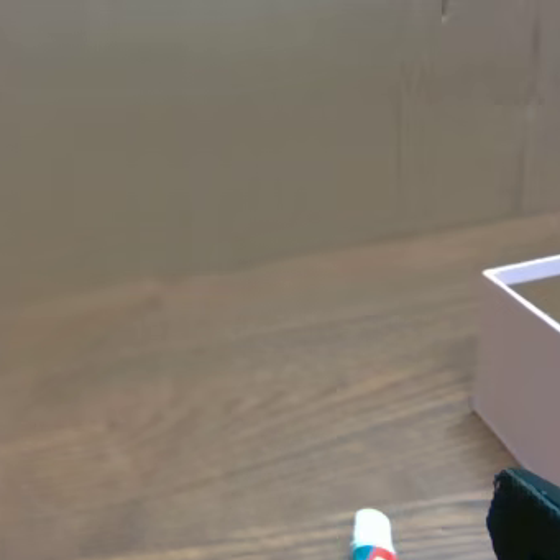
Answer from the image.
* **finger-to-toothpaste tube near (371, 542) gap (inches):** 7.7
